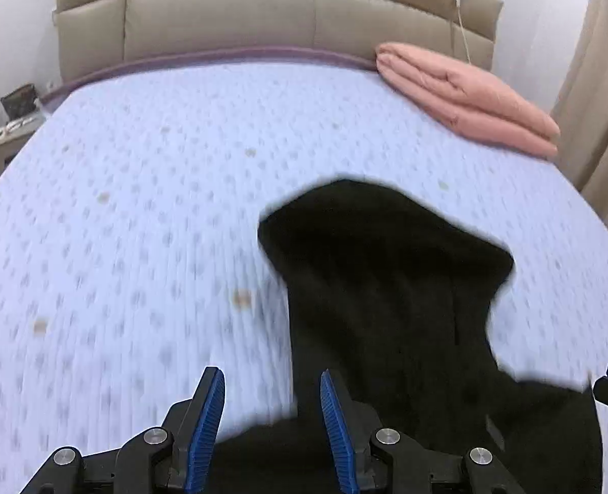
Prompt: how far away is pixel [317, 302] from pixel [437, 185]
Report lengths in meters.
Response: Close to 0.393m.

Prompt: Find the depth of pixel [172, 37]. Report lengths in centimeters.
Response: It's roughly 81.8cm from the lens.

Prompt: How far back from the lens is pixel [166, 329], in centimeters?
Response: 26.3cm or so.

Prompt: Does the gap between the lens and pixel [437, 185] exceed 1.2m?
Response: No.

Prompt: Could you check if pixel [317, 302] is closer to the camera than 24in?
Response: Yes.

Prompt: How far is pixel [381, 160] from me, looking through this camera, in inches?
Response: That's 21.6in.

